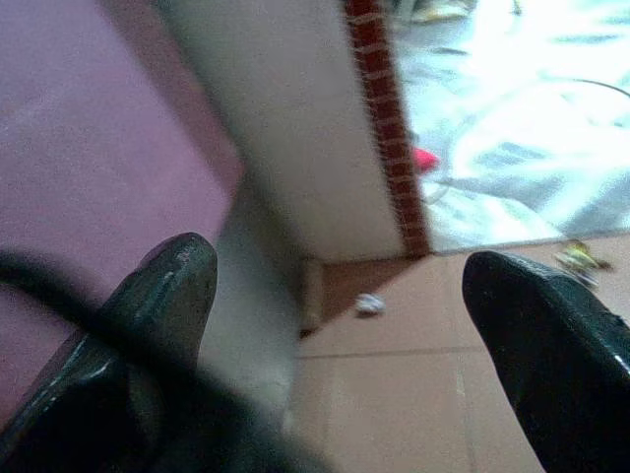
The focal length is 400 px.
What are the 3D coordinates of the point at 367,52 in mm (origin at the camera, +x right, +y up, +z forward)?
(88, 327, 720)

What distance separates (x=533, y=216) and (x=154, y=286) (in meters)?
1.14

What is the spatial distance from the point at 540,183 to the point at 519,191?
62 millimetres

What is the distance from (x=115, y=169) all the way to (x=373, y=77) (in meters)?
0.49

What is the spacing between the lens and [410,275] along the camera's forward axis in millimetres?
1028

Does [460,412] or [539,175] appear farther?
[539,175]

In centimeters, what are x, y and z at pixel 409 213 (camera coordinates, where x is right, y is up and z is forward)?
(22.0, 5.2, 97.1)

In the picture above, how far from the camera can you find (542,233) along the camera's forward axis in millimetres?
1002

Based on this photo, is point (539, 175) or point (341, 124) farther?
point (539, 175)

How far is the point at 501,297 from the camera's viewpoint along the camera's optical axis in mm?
86

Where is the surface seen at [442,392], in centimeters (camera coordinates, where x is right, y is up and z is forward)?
(25.1, -32.0, 81.5)

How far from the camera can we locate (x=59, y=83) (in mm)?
438

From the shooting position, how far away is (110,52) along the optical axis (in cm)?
51.9

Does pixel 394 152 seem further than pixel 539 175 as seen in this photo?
No

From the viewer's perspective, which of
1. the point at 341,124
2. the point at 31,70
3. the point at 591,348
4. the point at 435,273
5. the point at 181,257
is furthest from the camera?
the point at 435,273

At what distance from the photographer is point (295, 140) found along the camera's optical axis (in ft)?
2.90

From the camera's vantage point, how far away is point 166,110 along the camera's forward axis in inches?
23.75

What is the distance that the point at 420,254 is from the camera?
1.07 meters

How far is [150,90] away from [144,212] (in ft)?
0.62

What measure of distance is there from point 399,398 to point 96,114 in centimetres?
73.8

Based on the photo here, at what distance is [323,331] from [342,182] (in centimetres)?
36.8

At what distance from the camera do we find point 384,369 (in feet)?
2.89

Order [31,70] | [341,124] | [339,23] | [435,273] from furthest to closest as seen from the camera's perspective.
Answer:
[435,273] > [341,124] > [339,23] > [31,70]
